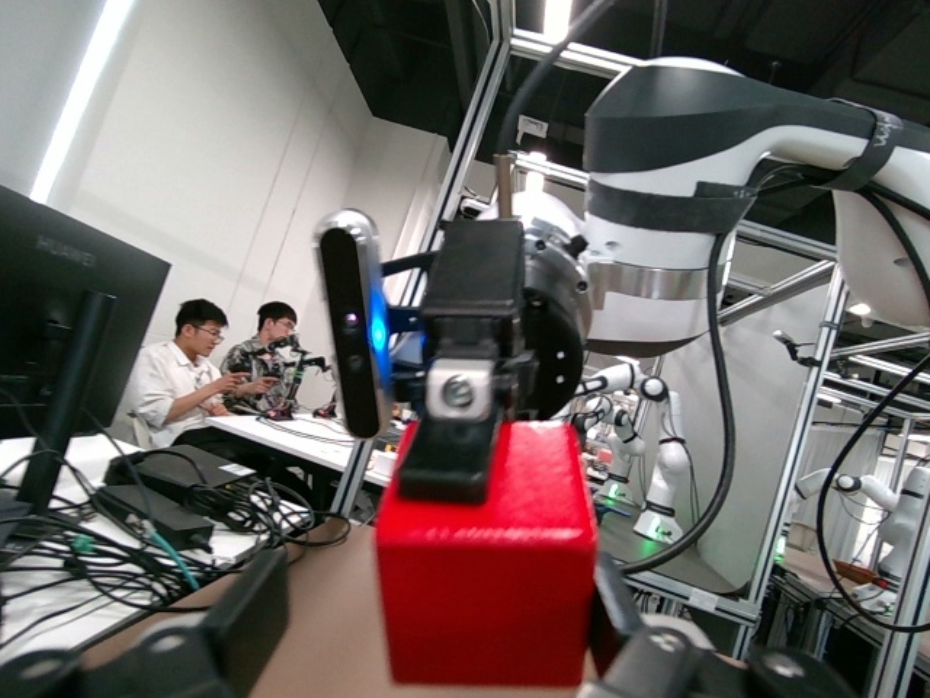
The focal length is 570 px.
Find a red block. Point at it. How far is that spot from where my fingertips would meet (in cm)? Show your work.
Where the fingertips would meet: pixel (434, 568), depth: about 16.4 cm
Red block: pixel (486, 559), depth: about 12.4 cm
Ahead = object depth - fingertip depth = 12.4 - 16.4 = -4.0 cm
Right of the fingertips: about 1.4 cm
Down from the fingertips: about -1.7 cm
Distance = sqrt(ahead^2 + right^2 + down^2) = sqrt((-4.0)^2 + 1.4^2 + (-1.7)^2) = 4.6 cm
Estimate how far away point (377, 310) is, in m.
0.18
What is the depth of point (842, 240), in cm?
41.8
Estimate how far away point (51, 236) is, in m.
0.74
